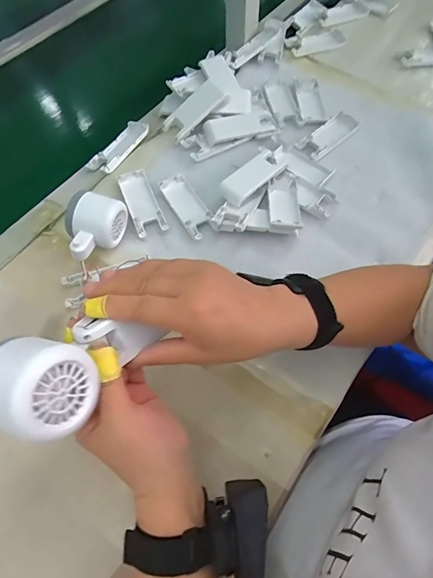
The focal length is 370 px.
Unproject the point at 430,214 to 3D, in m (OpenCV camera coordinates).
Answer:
(0.282, -0.098, 0.488)

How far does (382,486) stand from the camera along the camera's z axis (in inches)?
10.89

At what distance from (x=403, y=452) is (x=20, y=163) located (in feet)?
2.13

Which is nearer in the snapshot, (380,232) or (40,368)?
(40,368)

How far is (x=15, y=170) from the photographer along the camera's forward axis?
1.975 feet

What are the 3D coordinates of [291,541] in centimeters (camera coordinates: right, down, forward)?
(7.4, 24.9, 36.5)

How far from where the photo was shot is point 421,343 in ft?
1.11

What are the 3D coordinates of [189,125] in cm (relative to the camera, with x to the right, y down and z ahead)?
(-3.9, -23.2, 52.6)

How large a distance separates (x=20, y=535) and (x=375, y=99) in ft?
2.33

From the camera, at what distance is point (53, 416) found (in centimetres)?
21.9

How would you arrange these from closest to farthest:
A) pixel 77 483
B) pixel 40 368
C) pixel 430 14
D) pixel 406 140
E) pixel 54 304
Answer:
pixel 40 368 < pixel 77 483 < pixel 54 304 < pixel 406 140 < pixel 430 14

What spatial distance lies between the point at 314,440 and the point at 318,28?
652 millimetres

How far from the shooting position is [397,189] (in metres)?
0.50

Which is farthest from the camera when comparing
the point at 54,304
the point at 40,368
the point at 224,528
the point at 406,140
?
the point at 406,140

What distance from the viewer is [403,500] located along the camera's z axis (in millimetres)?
255

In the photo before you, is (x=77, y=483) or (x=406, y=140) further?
(x=406, y=140)

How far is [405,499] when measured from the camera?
254mm

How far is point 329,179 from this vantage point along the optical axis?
492 mm

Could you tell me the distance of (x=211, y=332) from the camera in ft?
0.84

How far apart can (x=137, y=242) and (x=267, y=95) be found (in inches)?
12.24

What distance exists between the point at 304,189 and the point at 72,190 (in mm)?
313

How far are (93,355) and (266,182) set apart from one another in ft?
1.09
